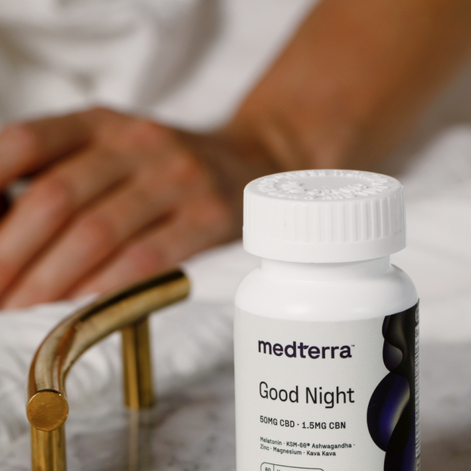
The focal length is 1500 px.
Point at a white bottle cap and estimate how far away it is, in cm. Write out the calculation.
Location: (322, 216)
Endpoints: (244, 217), (403, 214)
Apparent size = √((403 − 244)² + (217 − 214)²) = 159 px
True size ≈ 4.1 cm
Distance from the camera = focal length × true size / apparent size = 1500 × 4.1 / 159 = 38.7 cm
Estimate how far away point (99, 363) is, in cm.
53.2
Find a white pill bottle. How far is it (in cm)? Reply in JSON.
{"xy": [328, 356], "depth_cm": 39.4}
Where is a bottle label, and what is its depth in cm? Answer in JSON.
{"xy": [328, 416], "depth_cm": 39.8}
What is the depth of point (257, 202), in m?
0.392
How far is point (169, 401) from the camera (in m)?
0.526
